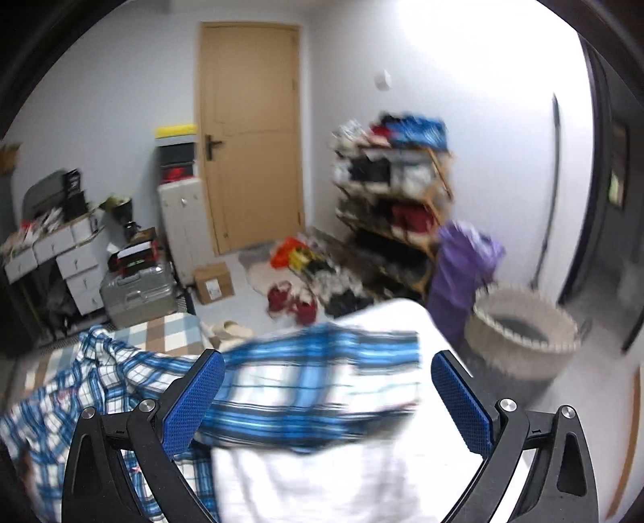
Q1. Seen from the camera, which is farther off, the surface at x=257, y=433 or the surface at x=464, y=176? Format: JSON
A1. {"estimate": "surface at x=464, y=176"}

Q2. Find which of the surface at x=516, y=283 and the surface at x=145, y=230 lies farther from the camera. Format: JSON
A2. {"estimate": "surface at x=145, y=230"}

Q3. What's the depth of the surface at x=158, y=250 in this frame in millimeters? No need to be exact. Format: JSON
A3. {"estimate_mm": 1187}

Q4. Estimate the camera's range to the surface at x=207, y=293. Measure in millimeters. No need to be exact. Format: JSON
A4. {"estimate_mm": 1343}

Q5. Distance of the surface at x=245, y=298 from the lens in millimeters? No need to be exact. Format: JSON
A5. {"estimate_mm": 1416}

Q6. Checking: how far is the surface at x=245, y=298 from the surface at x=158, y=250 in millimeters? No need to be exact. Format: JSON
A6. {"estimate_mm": 615}

